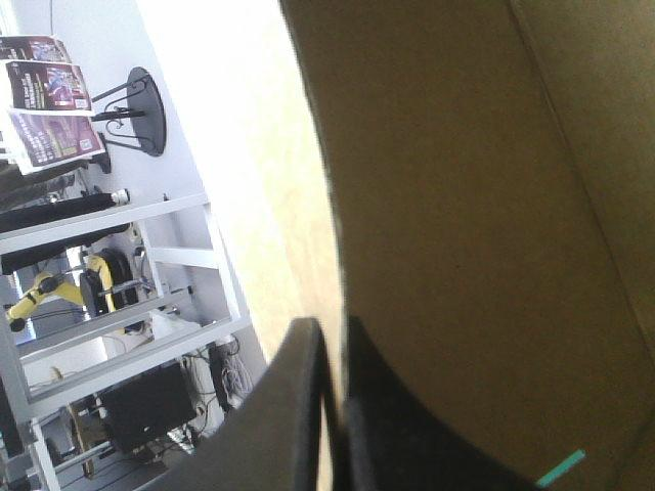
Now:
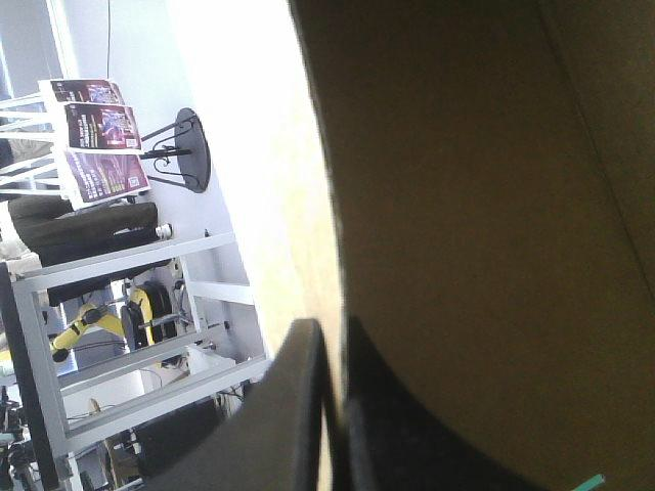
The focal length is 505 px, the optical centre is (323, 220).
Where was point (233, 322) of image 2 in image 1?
[197, 287]
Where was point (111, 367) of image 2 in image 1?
[71, 335]
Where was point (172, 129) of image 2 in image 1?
[124, 89]
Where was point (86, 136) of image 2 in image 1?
[31, 96]
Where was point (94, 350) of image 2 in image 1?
[53, 318]
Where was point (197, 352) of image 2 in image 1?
[160, 317]
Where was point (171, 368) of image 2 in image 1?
[134, 334]
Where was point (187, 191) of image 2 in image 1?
[143, 155]
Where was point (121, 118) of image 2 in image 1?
[68, 77]
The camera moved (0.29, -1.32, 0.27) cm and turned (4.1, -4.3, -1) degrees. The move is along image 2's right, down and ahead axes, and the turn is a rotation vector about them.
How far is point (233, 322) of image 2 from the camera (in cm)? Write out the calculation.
Match in image 1: (197, 287)
Lens distortion: small
With the camera's turn undone = (197, 287) rotated by (-4.1, 4.3, 1) degrees = (234, 321)
Shift in x = 234 - 233 = 1 px, too small to triangulate
Estimated depth ≈ 284.5 cm
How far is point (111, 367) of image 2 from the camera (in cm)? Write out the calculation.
Match in image 1: (71, 335)
Lens distortion: small
With the camera's turn undone = (71, 335) rotated by (-4.1, 4.3, 1) degrees = (110, 365)
Shift in y = 365 - 367 = -2 px, too small to triangulate
Estimated depth ≈ 337.3 cm
